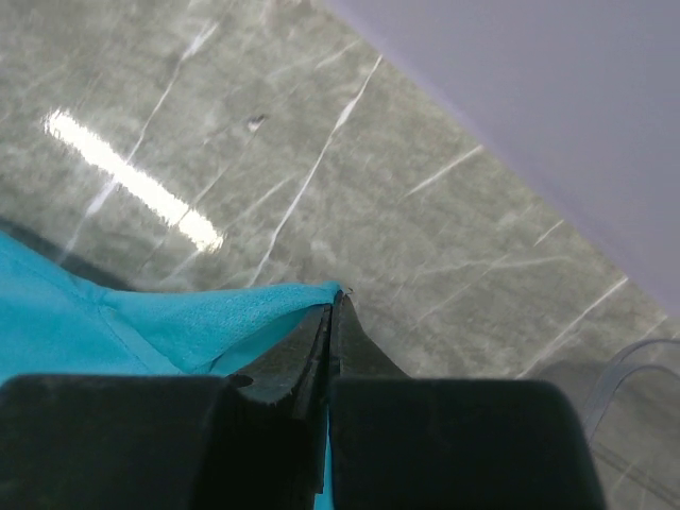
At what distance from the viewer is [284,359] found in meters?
0.088

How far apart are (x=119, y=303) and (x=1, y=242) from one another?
2.93 inches

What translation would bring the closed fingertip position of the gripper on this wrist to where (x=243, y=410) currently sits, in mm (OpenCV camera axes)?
(-5, -3, -109)

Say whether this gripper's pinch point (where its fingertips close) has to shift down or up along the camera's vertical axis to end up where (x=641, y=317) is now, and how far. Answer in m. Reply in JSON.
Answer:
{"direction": "down", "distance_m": 0.030}

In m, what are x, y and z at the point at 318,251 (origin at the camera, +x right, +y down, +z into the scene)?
(-0.019, -0.001, 0.264)

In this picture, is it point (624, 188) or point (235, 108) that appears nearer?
point (235, 108)

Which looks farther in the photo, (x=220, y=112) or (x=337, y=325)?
(x=220, y=112)

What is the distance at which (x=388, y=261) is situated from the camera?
0.897 feet

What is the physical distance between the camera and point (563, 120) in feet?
0.995

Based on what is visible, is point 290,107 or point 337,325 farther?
point 290,107

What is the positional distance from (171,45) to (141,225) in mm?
112

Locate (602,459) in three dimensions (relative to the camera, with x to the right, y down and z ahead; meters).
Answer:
(0.185, 0.150, 0.300)

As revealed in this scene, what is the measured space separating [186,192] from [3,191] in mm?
97

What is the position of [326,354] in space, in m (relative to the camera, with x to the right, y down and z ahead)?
(-0.005, 0.024, 0.099)

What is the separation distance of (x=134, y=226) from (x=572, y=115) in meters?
0.309

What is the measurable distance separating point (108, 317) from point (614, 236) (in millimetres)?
338

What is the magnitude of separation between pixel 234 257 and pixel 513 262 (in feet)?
0.620

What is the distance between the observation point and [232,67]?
0.258 m

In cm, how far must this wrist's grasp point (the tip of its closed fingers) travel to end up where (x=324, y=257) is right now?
11.7

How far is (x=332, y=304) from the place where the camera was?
0.134 metres

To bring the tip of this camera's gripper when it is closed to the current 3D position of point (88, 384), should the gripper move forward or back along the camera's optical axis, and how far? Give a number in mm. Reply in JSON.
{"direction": "back", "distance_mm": 115}

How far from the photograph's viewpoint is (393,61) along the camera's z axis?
0.914 feet

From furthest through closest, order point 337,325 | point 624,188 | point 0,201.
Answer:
1. point 624,188
2. point 0,201
3. point 337,325

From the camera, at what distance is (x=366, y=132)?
27.4 centimetres

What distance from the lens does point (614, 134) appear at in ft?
1.020

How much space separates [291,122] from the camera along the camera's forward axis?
0.867 ft

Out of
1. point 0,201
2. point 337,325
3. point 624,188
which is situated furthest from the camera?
point 624,188
